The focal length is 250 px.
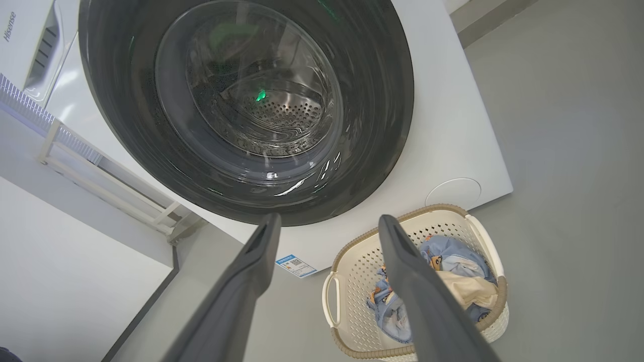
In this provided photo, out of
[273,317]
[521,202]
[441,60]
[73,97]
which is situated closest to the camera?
[441,60]

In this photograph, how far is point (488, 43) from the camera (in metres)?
0.864

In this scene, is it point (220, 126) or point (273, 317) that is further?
point (273, 317)

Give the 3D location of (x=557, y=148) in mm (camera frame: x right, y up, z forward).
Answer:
(480, 65, 485)

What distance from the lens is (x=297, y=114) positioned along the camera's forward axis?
438 millimetres

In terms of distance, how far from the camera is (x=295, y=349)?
0.592 m

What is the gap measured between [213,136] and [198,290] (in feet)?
3.058

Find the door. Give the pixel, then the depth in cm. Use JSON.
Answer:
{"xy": [392, 101], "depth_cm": 32.1}

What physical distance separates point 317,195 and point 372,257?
19.1 centimetres

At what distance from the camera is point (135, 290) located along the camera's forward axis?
1509mm

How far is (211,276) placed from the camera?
1116 millimetres

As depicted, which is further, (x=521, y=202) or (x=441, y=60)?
(x=521, y=202)

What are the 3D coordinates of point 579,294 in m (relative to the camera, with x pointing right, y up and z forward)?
(0.373, -0.163, 0.336)

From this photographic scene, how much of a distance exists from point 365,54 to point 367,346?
0.452 m

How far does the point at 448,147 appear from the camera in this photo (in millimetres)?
410

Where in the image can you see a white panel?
(61,281)

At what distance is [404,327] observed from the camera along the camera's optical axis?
1.345 feet

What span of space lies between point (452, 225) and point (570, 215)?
19.3 cm

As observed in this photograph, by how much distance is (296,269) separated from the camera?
66.8cm
